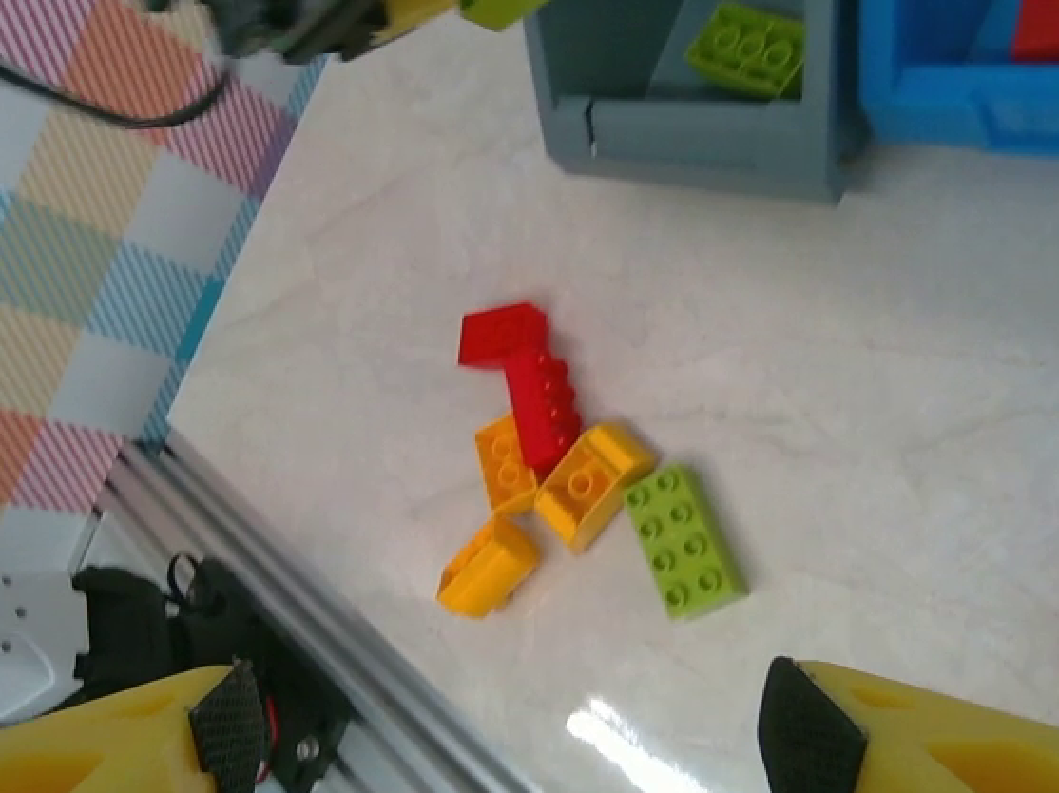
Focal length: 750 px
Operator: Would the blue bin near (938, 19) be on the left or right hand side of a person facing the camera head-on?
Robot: left
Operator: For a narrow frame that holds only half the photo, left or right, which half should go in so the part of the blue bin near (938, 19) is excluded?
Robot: left
